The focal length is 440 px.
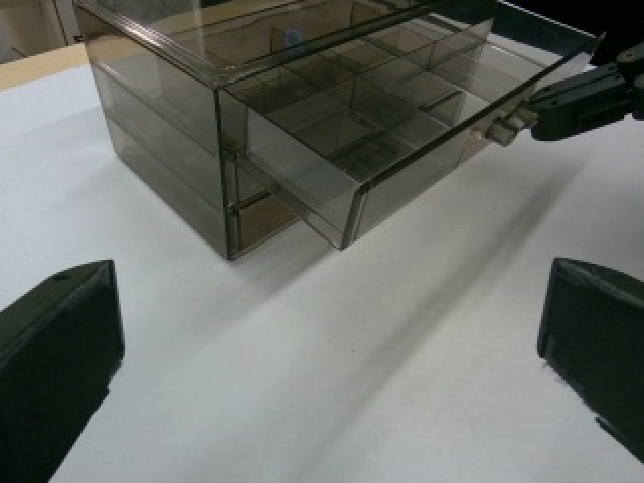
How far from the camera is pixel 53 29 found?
1459 mm

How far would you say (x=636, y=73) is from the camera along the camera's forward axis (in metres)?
0.217

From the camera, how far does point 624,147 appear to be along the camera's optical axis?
376 mm

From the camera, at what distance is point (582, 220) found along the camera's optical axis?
303 millimetres

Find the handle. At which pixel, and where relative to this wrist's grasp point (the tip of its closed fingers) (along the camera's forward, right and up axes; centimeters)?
(502,123), offset (11.1, 8.8, 6.7)

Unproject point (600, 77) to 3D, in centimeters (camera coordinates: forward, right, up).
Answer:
(21.9, 13.5, 8.0)

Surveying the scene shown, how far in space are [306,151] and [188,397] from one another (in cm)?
11.9

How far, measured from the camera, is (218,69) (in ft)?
0.589

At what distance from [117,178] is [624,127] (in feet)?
1.390

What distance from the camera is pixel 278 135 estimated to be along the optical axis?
0.169 metres

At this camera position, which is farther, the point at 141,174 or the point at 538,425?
the point at 141,174

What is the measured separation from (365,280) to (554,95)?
135mm

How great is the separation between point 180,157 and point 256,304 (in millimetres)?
87

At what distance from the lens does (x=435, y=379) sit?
20.9cm

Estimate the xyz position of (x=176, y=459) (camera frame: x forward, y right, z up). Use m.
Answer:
(0.172, -0.059, -0.088)

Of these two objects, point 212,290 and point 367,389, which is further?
point 212,290

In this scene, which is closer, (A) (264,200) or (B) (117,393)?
(B) (117,393)

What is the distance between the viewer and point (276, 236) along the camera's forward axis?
263 mm
